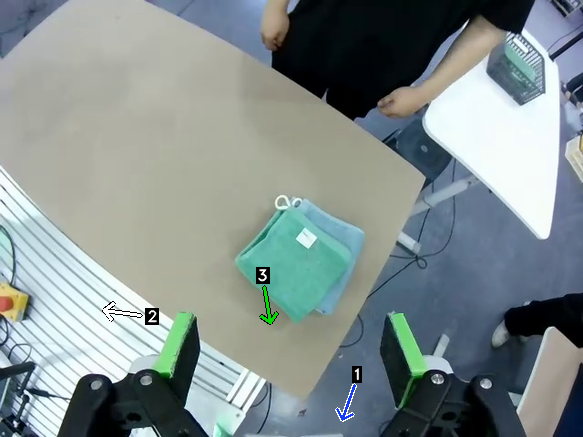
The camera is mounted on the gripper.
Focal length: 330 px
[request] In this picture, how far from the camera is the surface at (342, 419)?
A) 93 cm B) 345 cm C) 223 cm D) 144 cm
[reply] D) 144 cm
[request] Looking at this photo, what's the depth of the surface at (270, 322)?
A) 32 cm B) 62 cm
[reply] B) 62 cm
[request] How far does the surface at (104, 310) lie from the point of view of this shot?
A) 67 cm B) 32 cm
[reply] A) 67 cm
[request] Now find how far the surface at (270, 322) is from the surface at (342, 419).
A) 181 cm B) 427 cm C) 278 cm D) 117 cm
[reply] D) 117 cm
